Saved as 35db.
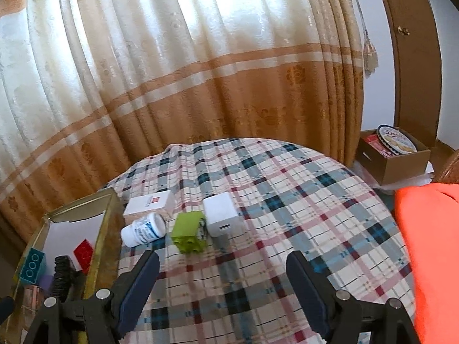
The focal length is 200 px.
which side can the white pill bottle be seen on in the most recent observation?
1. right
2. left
2

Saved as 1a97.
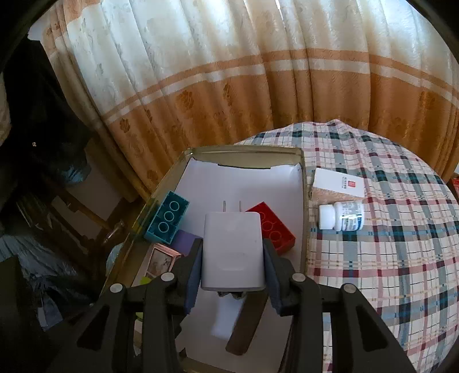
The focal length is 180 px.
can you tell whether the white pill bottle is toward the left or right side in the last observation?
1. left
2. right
2

